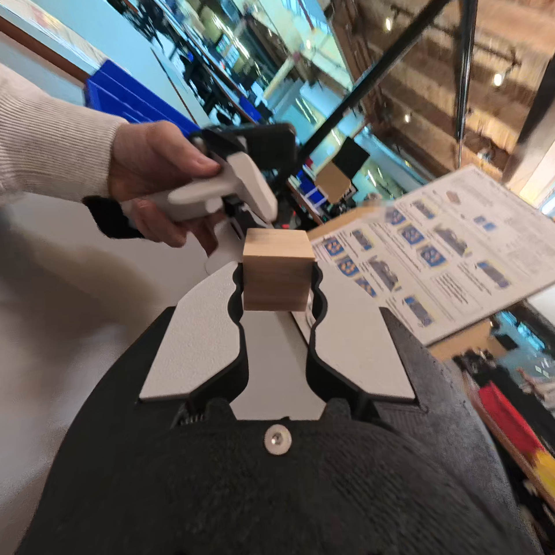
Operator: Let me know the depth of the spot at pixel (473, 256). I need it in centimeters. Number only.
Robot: 43.0
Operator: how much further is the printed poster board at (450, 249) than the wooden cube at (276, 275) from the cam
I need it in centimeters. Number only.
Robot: 31.7
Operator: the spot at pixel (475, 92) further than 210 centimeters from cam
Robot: Yep
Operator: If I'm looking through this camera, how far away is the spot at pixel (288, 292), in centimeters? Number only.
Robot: 13.5
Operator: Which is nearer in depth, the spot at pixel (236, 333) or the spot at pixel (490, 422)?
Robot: spot at pixel (236, 333)
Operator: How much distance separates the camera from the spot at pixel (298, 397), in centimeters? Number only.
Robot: 37.4
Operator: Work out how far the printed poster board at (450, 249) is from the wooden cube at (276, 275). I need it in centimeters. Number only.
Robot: 46.1
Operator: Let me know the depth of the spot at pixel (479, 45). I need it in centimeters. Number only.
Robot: 311.5
